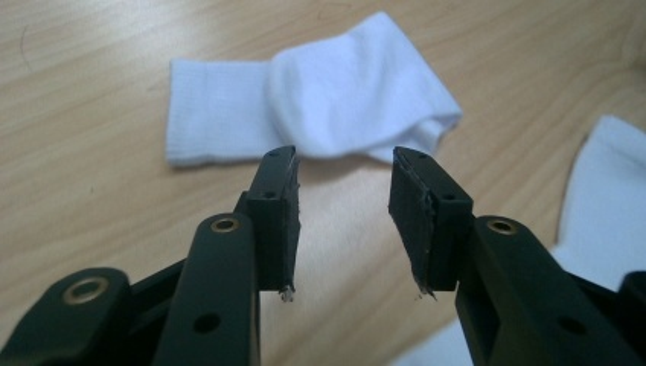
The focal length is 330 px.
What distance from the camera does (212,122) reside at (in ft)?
0.594

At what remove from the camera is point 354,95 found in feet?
0.640

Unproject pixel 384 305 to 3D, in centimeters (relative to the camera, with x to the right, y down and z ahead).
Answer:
(2.8, 5.5, 14.8)

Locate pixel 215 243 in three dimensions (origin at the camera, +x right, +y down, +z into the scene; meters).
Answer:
(-0.023, 0.013, 0.069)

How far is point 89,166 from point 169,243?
0.060m

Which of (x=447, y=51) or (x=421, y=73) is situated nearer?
(x=421, y=73)

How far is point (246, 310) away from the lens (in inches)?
2.09

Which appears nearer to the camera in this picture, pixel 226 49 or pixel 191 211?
pixel 191 211

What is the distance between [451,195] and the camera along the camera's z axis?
7.9cm

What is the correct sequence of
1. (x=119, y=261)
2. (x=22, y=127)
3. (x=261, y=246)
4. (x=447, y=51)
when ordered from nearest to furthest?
(x=261, y=246), (x=119, y=261), (x=22, y=127), (x=447, y=51)

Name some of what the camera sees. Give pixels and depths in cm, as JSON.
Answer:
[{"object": "flat sock", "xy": [602, 206], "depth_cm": 17.9}]

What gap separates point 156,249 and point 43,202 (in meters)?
0.059

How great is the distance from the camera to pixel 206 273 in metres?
0.061

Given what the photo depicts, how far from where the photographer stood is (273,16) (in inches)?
9.15

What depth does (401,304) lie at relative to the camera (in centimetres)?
14.9

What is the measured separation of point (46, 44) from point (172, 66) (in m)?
0.080

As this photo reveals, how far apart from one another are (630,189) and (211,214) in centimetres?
22.9

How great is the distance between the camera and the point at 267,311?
0.141 meters
